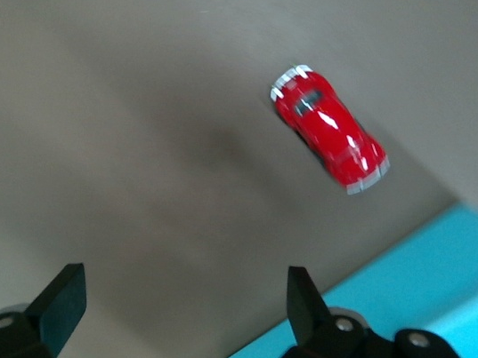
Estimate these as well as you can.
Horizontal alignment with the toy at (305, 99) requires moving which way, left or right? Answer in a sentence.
I'm going with right.

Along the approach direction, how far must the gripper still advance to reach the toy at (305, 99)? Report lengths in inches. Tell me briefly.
4.4in in the pointing direction.

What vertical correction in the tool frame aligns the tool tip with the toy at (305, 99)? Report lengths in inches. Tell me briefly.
3.4in up in the tool frame.

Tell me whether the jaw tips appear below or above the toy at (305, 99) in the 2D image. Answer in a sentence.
The jaw tips appear below the toy at (305, 99) in the 2D image.

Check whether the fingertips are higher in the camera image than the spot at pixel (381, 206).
No.

